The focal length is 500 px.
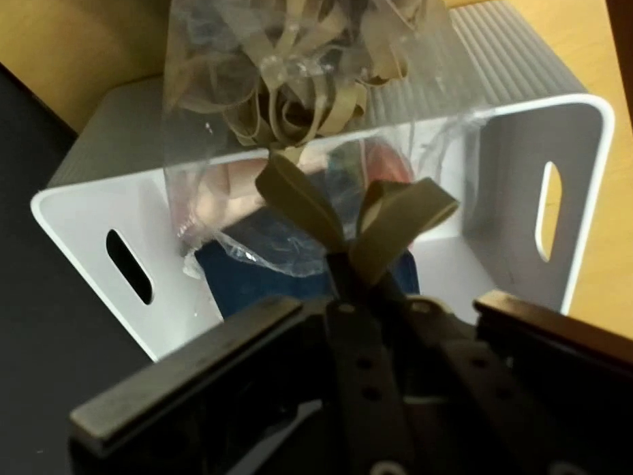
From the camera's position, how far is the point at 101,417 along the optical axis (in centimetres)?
8.3

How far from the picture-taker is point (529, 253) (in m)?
0.47

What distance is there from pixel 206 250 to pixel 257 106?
0.701 feet

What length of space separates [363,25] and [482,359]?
199 millimetres

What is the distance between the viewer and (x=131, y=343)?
1.772ft

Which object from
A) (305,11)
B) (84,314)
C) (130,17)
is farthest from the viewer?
(84,314)

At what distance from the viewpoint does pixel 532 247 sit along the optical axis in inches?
18.30

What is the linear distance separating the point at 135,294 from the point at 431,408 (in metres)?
0.43

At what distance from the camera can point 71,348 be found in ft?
1.54

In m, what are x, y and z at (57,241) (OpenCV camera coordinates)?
(-0.200, 0.003, 0.370)

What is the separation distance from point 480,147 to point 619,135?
12.4 cm

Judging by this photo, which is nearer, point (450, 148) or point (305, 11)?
point (305, 11)

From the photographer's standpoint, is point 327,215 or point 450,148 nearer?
point 327,215

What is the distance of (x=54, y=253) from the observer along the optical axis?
0.47 meters

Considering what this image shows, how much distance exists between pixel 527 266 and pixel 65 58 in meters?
0.46

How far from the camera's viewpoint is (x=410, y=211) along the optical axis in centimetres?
15.7

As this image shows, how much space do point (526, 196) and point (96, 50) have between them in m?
0.40

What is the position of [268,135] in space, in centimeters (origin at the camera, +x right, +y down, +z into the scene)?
(-2.7, -5.8, 28.2)

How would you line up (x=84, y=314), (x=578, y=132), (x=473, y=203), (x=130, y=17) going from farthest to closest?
(x=473, y=203) > (x=84, y=314) > (x=130, y=17) > (x=578, y=132)

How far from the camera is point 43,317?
44.8cm

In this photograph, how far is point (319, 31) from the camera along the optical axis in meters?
0.25

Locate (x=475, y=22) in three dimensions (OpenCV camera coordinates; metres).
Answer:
(0.116, -0.157, 0.377)

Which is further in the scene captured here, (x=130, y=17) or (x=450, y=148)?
(x=450, y=148)
